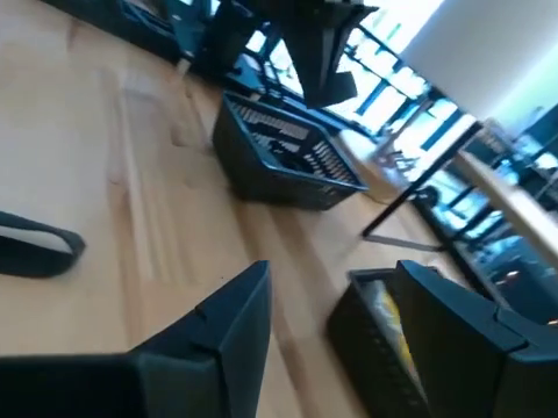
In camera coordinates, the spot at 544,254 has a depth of 30 cm.
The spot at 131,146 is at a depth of 32 cm.
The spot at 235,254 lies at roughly 30 cm from the camera.
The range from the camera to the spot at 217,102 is 48 cm.
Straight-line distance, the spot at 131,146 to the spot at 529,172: 270 cm.
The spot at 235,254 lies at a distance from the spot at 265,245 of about 4 cm.
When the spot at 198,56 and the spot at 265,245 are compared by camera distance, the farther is the spot at 198,56.
